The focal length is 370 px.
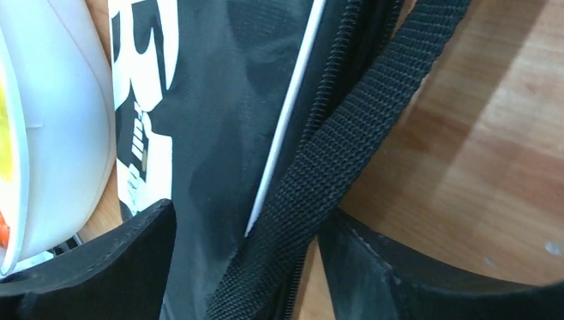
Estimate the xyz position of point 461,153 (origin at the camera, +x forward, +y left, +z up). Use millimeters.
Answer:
(115, -54, 2)

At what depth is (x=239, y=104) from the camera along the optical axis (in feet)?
0.452

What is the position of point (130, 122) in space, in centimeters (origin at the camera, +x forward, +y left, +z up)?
(21.2, 9.0, 2.2)

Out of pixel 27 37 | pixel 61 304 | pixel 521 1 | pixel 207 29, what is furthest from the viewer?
pixel 27 37

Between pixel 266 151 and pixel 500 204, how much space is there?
0.073 m

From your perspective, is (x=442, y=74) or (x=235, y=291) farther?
(x=235, y=291)

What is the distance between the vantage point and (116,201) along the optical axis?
309mm

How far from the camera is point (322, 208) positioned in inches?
4.50

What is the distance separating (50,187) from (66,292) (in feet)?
0.708

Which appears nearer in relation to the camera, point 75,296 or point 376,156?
point 75,296

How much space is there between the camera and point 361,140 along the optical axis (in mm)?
104

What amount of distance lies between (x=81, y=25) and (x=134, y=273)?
0.781ft

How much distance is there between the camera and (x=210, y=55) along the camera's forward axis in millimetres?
146

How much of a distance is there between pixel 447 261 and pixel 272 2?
102 millimetres

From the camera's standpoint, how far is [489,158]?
11.0cm

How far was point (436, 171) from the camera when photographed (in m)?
0.120

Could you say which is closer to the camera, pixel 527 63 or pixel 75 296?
pixel 75 296

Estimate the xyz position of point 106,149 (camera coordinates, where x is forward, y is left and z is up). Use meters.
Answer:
(0.267, 0.132, 0.008)

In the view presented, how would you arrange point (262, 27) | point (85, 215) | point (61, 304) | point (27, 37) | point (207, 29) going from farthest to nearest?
point (85, 215) > point (27, 37) > point (207, 29) > point (262, 27) > point (61, 304)

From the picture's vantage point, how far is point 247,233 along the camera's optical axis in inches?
5.50

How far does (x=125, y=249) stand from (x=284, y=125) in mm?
62

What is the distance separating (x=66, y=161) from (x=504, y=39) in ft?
0.809

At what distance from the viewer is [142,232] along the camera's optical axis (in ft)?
0.337
